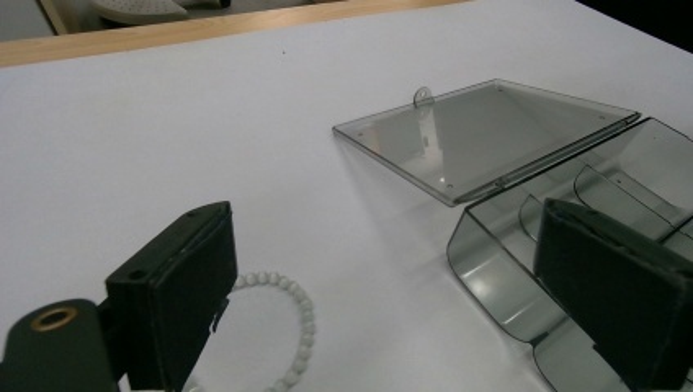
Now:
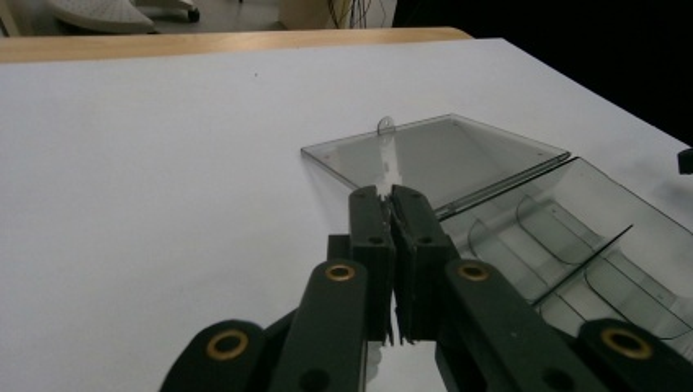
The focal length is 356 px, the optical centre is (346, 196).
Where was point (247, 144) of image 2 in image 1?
[277, 126]
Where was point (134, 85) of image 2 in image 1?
[164, 74]
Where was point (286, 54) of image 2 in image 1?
[314, 28]
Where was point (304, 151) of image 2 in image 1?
[337, 129]
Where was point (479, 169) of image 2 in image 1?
[530, 138]
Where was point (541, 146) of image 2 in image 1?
[603, 108]
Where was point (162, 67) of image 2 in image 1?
[190, 53]
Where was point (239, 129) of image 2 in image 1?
[269, 111]
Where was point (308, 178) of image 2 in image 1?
[341, 159]
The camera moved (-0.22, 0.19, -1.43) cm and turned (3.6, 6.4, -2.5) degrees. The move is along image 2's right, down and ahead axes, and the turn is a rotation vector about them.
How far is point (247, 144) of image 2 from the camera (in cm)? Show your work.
Match in image 1: (277, 126)
Lens distortion: small
Without the rotation = (277, 126) rotated by (-3.6, -6.4, 2.5) degrees = (238, 144)
Shift in x = 238 − 247 = -9 px, too small to triangulate
Depth ≈ 27.6 cm
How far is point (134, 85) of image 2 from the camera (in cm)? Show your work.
Match in image 1: (164, 74)
Lens distortion: small
Without the rotation = (164, 74) rotated by (-3.6, -6.4, 2.5) degrees = (121, 82)
Shift in x = 121 − 134 = -13 px
Pixels from centre = 121 − 346 = -225 px
Depth = (focal length × move right − pixels from centre × move ahead) / shift = (356 × (-0.22) − (-225) × (-1.43)) / (-13) = (-78.32 − 321.75) / (-13) = -400.07 / (-13) = 30.8 cm
